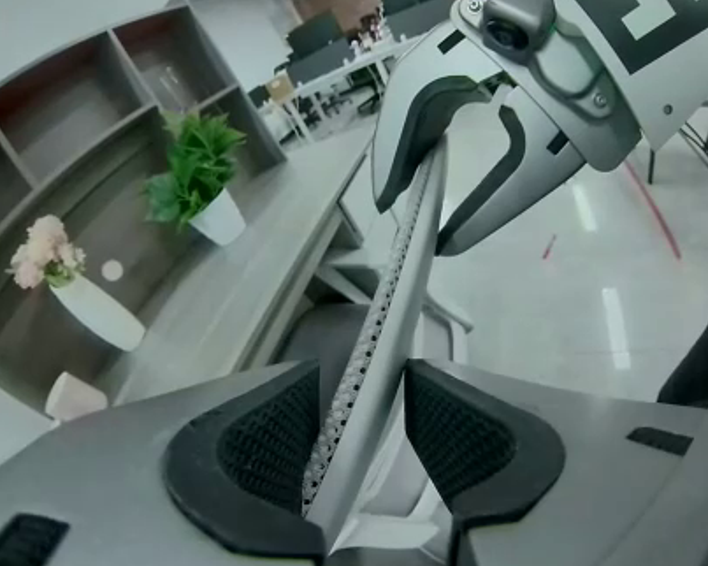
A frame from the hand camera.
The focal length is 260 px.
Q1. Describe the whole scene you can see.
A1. Your gripper is around a pale, narrow piece with a perforated surface, and a second gripper is at its far end. To the left is a long surface with shelving and some decorations on it. Behind are desks and chairs on a shiny, light floor in what looks like an office.

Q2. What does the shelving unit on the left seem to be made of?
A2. Wood or wood-effect board

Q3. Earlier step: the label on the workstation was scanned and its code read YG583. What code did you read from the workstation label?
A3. The workstation label's code was YG583.

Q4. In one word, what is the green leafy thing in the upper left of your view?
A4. Plant

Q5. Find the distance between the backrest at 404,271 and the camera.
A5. 12.3cm

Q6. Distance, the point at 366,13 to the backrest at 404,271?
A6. 558.7cm

